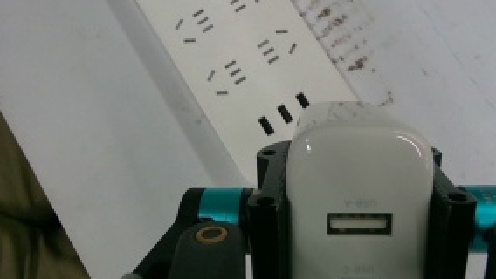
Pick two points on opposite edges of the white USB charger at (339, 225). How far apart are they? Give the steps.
Physical size: about 3.0 cm
Edge pixels: (290, 225), (425, 225)
Size in pixels = 425 - 290 = 135 px
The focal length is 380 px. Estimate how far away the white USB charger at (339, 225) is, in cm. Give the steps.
Distance from the camera = focal length * physical size / size in pixels = 380 * 3.0 / 135 = 8.4 cm
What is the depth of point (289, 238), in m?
0.086
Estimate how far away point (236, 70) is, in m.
0.245
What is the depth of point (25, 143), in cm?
27.5
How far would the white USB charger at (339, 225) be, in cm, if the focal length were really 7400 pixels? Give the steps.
Distance from the camera = focal length * physical size / size in pixels = 7400 * 3.0 / 135 = 164.4 cm
